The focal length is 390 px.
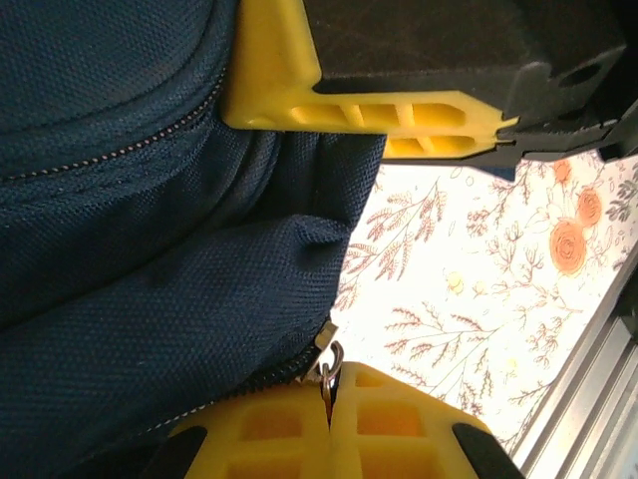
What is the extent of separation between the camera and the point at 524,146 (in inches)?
3.26

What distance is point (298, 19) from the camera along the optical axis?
2.69 inches

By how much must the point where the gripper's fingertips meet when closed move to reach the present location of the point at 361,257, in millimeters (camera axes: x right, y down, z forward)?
(18, -25, 106)

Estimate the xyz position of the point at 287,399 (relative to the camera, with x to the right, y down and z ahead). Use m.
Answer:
(-0.007, 0.030, 0.073)

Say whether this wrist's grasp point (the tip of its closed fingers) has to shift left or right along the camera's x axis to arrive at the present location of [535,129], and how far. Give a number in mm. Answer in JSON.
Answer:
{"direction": "right", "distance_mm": 40}

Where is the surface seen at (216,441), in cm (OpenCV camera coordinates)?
(-1.7, 3.2, 6.1)

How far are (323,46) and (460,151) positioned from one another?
0.04m

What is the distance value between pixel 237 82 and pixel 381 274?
0.463 ft

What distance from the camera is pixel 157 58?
6.7 cm

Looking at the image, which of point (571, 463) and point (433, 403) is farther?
point (571, 463)

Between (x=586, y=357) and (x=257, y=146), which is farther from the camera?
(x=586, y=357)

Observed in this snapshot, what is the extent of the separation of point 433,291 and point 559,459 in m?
0.15

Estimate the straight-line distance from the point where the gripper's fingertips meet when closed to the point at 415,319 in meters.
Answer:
0.13

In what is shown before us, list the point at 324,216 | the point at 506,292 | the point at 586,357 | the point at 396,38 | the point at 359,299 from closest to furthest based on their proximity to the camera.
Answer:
1. the point at 396,38
2. the point at 324,216
3. the point at 359,299
4. the point at 506,292
5. the point at 586,357

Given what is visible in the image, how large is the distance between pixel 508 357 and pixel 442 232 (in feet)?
0.30

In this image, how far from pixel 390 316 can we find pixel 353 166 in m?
0.13

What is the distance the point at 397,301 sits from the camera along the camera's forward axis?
0.680ft

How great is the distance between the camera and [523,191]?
25.5 cm

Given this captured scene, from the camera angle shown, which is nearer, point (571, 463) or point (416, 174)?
point (416, 174)

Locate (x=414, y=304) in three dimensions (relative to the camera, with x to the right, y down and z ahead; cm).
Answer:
(5.0, 3.5, 21.1)

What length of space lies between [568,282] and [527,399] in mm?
86

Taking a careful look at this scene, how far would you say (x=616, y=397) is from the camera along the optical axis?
0.919ft

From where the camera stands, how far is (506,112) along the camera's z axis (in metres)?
0.07

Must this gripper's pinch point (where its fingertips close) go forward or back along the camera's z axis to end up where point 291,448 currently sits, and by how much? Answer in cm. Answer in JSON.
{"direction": "back", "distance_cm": 3.4}

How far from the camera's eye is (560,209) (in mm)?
269

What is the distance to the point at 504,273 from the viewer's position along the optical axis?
242mm

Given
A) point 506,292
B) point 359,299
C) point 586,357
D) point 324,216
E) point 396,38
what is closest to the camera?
point 396,38
